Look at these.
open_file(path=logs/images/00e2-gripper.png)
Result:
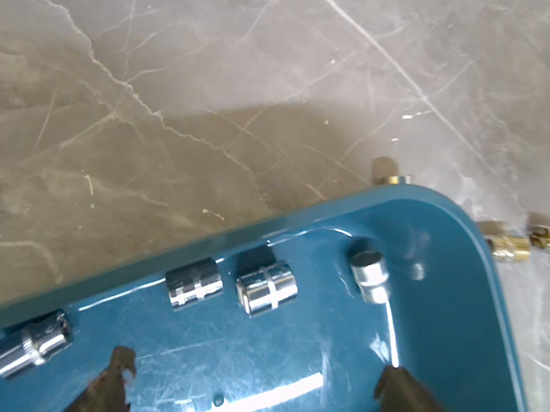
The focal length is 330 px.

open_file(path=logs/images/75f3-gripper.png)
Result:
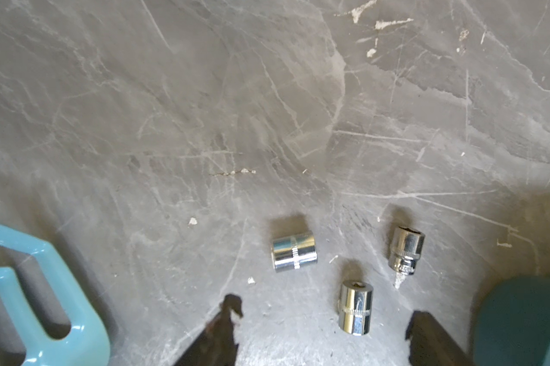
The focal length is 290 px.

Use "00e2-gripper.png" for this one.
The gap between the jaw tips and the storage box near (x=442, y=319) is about 12.3 centimeters.
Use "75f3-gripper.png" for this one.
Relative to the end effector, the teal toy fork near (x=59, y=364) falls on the left.
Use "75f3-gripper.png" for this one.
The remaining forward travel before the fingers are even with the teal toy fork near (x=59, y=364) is 3.1 centimeters.
